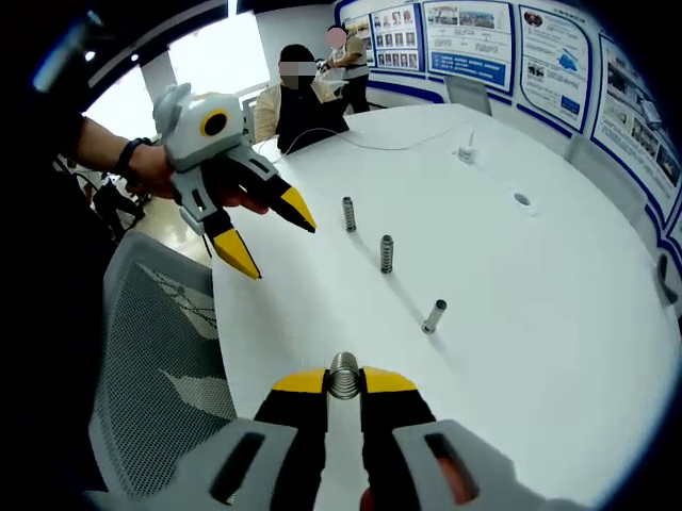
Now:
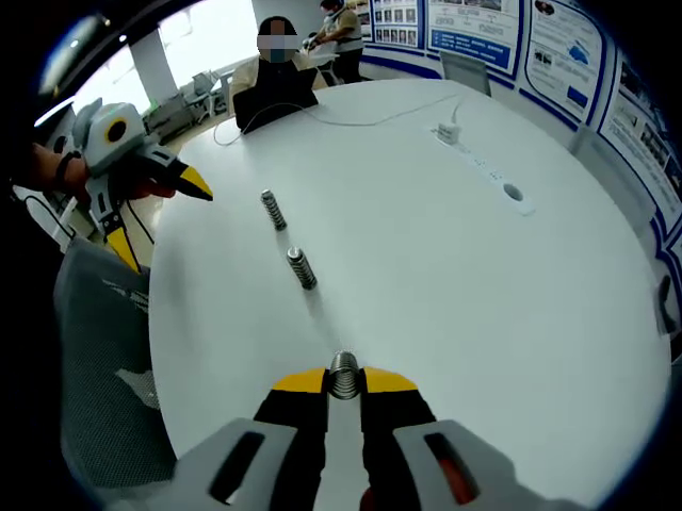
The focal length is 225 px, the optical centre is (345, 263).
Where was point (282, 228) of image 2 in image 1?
[352, 230]
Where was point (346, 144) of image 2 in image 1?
[387, 165]
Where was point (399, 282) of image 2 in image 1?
[451, 266]
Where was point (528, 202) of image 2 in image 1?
[534, 206]
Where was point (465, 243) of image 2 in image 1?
[492, 238]
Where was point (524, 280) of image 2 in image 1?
[539, 262]
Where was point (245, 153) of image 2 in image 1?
[291, 172]
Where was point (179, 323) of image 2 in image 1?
[256, 312]
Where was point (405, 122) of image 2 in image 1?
[429, 147]
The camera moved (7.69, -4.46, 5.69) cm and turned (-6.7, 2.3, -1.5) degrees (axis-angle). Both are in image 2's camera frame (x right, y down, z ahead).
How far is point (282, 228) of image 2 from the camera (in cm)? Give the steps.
In image 1: (352, 230)
Lens distortion: small
Corrected for the turn = (352, 230) rotated by (6.7, -2.3, 1.5) degrees = (344, 203)
Disparity in x = 344 - 282 = 62 px
Pixels from centre = 344 - 345 = -1 px
Depth = (focal length * move right - pixels from centre * move ahead) / disparity = (225 * 7.69 - (-1) * 5.69) / 62 = (1730.25 - (-5.69)) / 62 = 1735.94 / 62 = 28.0 cm
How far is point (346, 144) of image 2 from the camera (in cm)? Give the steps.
In image 1: (387, 165)
Lens distortion: too large to triangulate
Depth ≈ 36.9 cm
